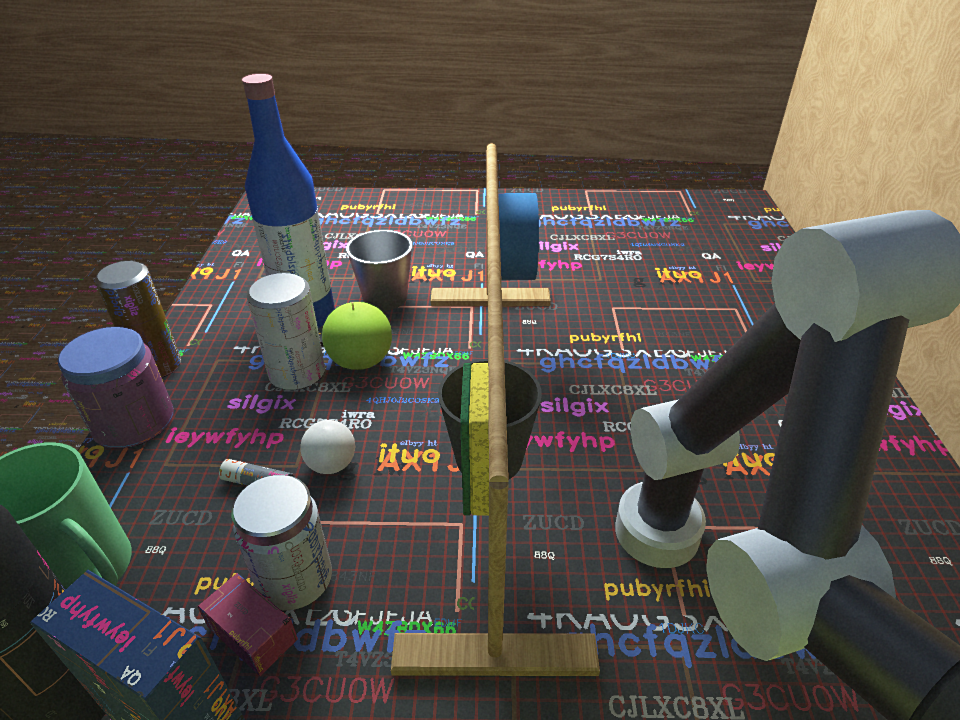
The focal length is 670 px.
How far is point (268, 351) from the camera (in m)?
0.735
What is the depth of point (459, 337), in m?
0.848
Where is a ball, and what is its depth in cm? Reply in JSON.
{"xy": [327, 447], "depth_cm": 64.2}
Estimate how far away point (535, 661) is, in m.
0.515
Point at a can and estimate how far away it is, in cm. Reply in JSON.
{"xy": [287, 330], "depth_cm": 71.4}
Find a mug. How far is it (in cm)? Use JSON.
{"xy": [68, 517], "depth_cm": 51.8}
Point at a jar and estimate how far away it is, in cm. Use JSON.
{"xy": [282, 541], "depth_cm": 50.3}
